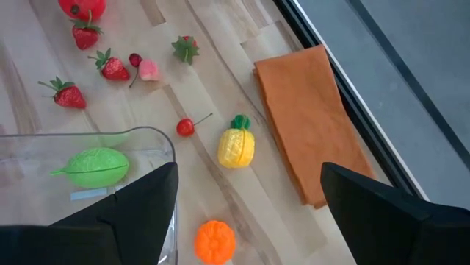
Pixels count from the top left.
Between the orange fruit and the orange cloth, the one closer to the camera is the orange fruit.
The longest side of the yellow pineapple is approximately 78 mm.
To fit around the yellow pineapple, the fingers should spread 48 mm.
